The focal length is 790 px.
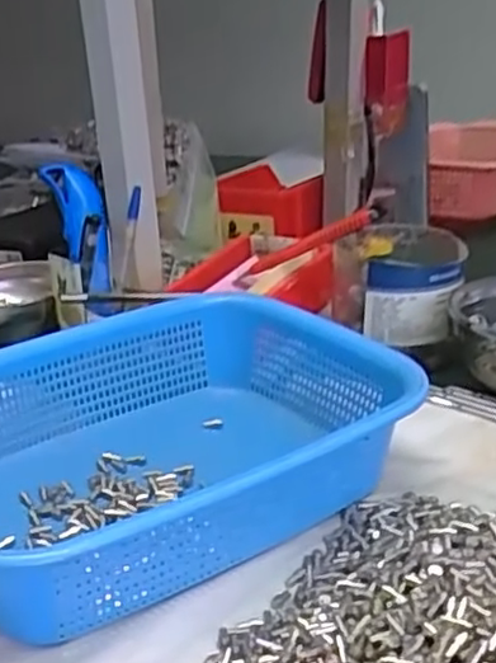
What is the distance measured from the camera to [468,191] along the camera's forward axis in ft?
3.171

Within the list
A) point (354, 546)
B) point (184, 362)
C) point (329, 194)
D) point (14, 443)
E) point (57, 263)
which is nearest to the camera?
point (354, 546)

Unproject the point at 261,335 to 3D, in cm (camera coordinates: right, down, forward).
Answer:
(0.8, 0.5, 55.6)

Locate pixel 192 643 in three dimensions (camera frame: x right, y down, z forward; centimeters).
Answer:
(-2.6, 14.5, 35.0)

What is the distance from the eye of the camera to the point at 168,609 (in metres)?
0.373

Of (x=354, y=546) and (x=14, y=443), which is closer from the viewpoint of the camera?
(x=354, y=546)

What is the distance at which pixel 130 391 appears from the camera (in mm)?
547

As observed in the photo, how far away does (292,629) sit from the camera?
13.63 inches

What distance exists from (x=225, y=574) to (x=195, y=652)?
0.057 meters

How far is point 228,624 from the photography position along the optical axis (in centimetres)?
36.2

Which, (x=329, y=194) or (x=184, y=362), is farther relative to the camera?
(x=329, y=194)

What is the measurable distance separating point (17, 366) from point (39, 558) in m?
0.209

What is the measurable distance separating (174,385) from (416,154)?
1.590 feet

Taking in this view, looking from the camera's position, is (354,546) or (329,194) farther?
(329,194)

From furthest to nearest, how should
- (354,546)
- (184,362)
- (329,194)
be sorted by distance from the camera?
1. (329,194)
2. (184,362)
3. (354,546)

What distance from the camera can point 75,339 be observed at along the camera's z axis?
20.15 inches

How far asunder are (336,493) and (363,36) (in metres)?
0.547

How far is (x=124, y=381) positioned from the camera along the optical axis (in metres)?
0.543

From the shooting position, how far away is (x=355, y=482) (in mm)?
458

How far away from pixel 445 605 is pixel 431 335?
298 mm

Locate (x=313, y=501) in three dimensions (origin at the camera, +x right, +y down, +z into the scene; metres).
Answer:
(0.037, 0.096, 0.443)

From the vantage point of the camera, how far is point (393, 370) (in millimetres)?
472

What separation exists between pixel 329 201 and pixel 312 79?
0.410 feet
